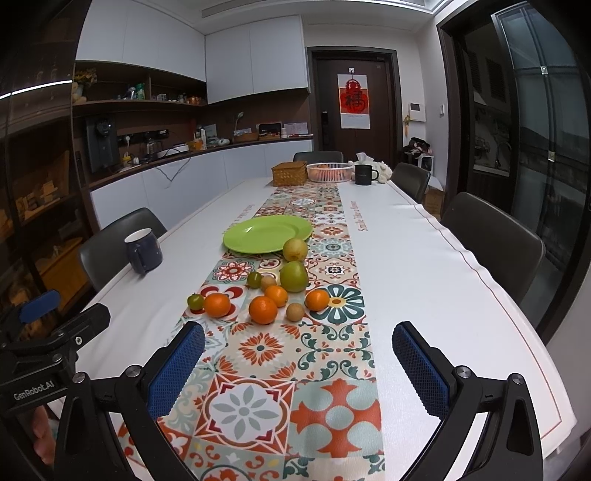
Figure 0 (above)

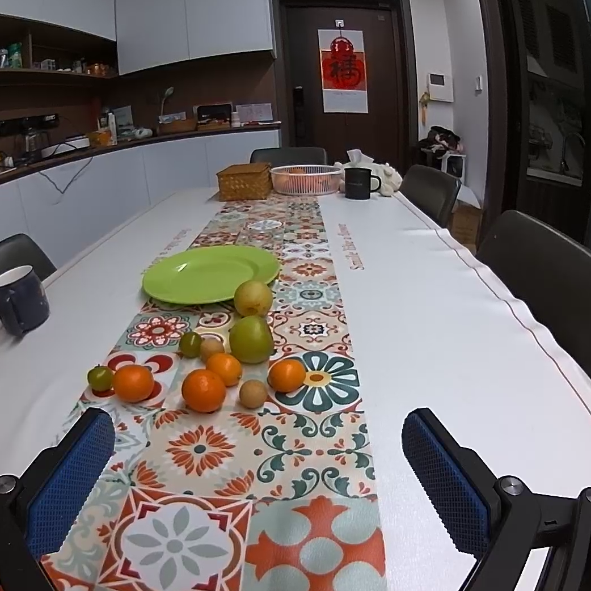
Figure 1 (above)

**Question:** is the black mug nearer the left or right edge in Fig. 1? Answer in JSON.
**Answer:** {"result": "left"}

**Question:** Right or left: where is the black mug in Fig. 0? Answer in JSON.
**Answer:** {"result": "left"}

